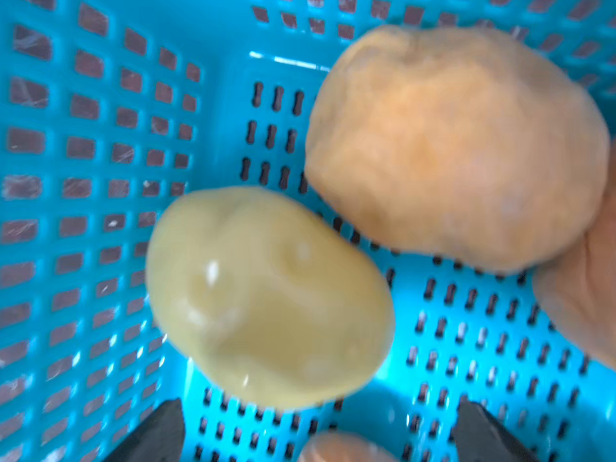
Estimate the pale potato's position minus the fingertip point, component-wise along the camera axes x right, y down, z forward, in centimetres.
(-1.7, -3.0, 0.8)
